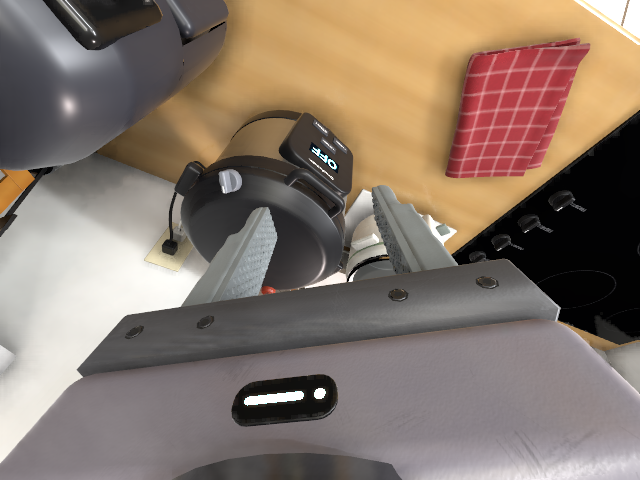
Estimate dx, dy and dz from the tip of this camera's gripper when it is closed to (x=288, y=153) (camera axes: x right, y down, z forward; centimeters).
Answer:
(-4.9, -11.2, 23.2)

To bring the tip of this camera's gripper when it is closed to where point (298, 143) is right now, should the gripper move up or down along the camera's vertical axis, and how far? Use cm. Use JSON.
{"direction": "up", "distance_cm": 13.1}

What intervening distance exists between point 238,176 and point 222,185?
0.083 feet

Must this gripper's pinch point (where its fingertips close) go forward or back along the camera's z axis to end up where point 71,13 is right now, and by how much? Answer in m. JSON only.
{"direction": "forward", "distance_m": 0.033}

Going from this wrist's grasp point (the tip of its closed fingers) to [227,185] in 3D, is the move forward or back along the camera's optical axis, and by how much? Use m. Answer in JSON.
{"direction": "forward", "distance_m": 0.177}

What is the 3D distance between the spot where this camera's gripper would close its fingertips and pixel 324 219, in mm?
226

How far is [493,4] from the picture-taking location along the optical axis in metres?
0.393

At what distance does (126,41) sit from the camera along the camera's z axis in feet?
0.858

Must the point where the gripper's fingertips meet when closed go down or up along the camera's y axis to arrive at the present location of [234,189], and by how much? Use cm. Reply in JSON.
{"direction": "up", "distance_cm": 5.0}

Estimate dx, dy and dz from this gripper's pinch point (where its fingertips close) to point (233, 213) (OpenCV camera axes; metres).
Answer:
(-0.127, -0.021, 0.218)

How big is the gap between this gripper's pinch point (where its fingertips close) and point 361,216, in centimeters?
53.7

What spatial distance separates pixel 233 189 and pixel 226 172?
0.024 meters

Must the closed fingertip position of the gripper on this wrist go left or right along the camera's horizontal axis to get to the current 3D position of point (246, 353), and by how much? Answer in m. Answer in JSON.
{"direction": "left", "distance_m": 0.018}

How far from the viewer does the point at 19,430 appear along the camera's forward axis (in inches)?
15.16

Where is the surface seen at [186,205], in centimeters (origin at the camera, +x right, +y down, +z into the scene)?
(-20.7, -5.4, 43.0)

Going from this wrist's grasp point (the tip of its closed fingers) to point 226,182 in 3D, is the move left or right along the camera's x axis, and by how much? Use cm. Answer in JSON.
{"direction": "left", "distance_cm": 12.3}

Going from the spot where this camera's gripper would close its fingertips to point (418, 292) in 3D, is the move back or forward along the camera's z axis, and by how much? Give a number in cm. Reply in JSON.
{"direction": "back", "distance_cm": 11.8}

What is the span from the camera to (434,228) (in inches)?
24.66

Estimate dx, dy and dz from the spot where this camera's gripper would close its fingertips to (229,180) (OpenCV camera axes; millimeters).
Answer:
(-121, -61, 182)

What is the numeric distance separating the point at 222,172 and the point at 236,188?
0.094ft
